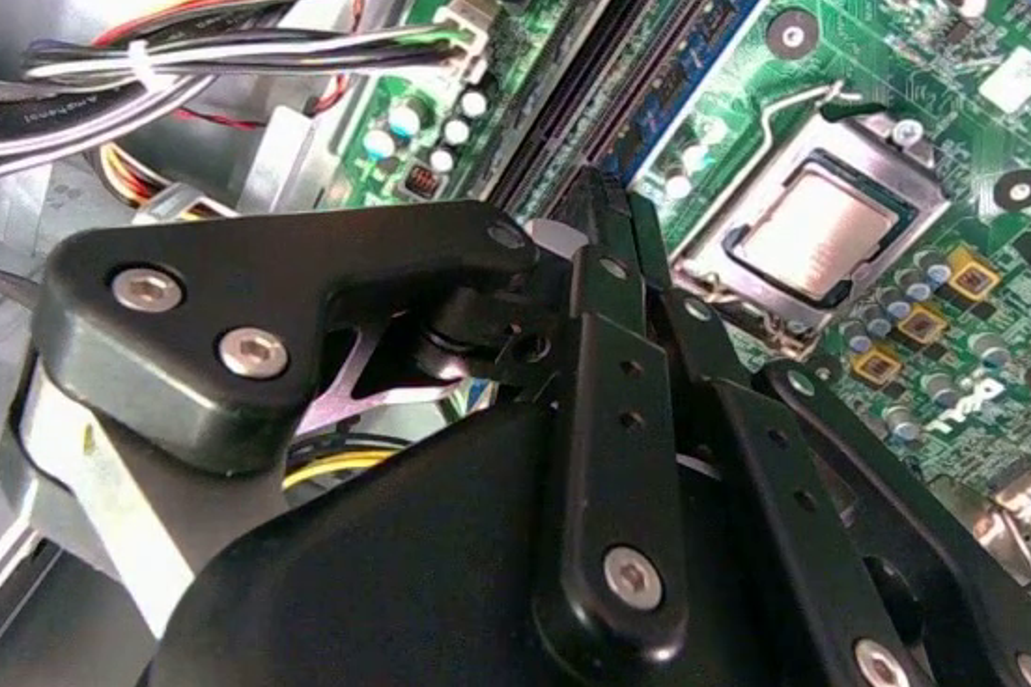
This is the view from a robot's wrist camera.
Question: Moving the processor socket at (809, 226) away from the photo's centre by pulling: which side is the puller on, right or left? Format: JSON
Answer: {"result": "right"}

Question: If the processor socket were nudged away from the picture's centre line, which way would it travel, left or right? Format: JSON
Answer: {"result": "right"}

